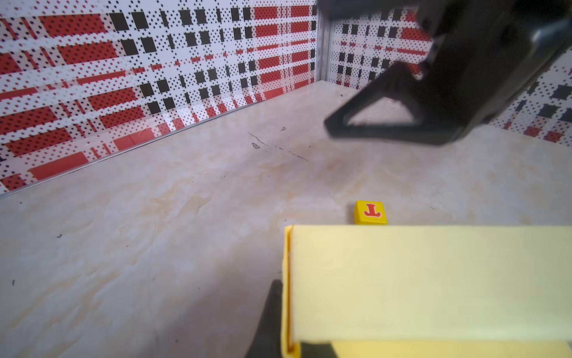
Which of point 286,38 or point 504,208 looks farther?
point 286,38

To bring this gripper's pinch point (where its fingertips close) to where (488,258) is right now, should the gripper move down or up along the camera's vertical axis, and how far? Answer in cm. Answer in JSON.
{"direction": "up", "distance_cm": 2.1}

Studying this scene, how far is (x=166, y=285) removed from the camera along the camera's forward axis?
0.186 metres

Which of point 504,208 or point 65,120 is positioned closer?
point 504,208

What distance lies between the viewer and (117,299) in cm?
17.8

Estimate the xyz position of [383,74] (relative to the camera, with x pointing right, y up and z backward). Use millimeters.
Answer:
(68, 69, -146)

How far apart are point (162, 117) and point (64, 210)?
0.238m

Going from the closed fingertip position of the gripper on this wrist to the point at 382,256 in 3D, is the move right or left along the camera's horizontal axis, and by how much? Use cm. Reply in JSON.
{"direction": "right", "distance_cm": 3.6}

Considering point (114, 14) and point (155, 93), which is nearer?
point (114, 14)

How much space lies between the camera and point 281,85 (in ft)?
1.982

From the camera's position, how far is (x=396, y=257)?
78mm

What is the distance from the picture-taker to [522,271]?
7.6 centimetres

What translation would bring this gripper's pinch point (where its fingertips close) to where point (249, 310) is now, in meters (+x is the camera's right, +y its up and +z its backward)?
(-0.034, -0.054, -0.076)

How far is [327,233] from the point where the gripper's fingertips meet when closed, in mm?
34

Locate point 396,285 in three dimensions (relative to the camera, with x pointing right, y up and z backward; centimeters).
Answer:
(3.7, -3.5, -7.0)

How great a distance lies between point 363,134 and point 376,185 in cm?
17.1

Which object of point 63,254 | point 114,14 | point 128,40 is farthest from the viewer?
point 128,40

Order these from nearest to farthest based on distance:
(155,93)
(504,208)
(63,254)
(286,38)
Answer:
1. (63,254)
2. (504,208)
3. (155,93)
4. (286,38)

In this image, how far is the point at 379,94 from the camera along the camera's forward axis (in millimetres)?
142

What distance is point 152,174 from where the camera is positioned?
0.304m

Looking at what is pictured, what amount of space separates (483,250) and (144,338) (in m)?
0.225

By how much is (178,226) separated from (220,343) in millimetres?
129

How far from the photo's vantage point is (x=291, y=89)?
627 millimetres

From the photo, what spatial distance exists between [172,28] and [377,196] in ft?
1.489

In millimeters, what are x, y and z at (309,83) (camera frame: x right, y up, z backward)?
(66, 293, -676)

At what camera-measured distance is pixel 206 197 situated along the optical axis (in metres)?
0.269
